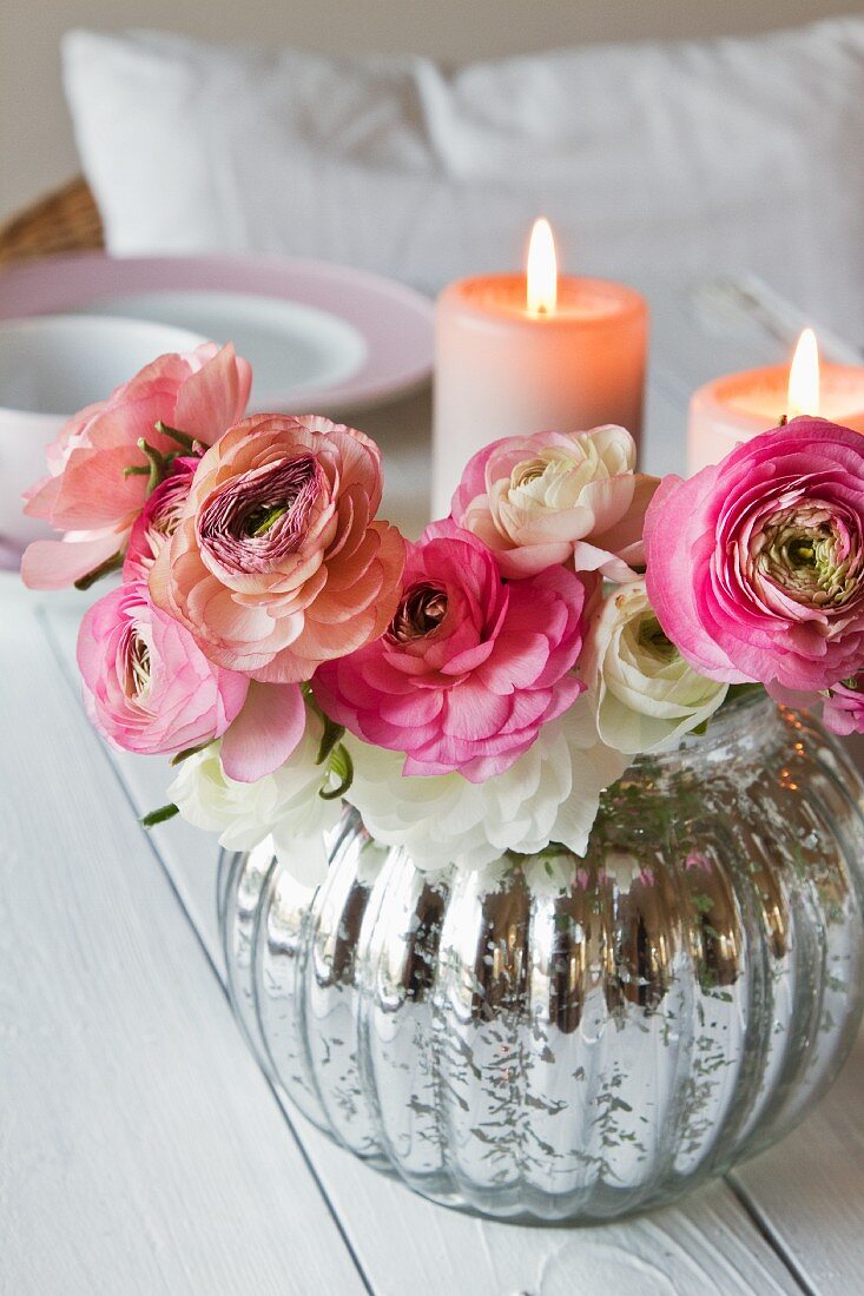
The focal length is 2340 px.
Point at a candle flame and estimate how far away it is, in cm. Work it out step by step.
Pixel: (542, 270)
Edges: (541, 217), (542, 313)
Size in the image = √((542 − 541)² + (313 − 217)²) = 96 px
Real size ≈ 3.6 cm
Depth = focal length × real size ÷ size in the image = 2340 × 3.6 ÷ 96 = 87.8 cm
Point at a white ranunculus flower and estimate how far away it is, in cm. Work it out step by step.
Pixel: (490, 804)
Edges: (363, 819), (620, 775)
Size in the image = √((620 − 363)² + (819 − 775)²) = 261 px
Real size ≈ 6.5 cm
Depth = focal length × real size ÷ size in the image = 2340 × 6.5 ÷ 261 = 58.3 cm
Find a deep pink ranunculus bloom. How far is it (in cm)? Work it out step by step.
Pixel: (461, 661)
Edges: (360, 736), (575, 575)
Size in the image = √((575 − 360)² + (736 − 575)²) = 269 px
Real size ≈ 6.4 cm
Depth = focal length × real size ÷ size in the image = 2340 × 6.4 ÷ 269 = 55.7 cm
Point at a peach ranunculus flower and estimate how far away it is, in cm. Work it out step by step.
Pixel: (283, 549)
Edges: (249, 674), (317, 417)
Size in the image = √((317 − 249)² + (674 − 417)²) = 266 px
Real size ≈ 6.1 cm
Depth = focal length × real size ÷ size in the image = 2340 × 6.1 ÷ 266 = 53.7 cm
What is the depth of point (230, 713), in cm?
54.8
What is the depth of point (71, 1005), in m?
0.754
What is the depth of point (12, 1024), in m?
0.744
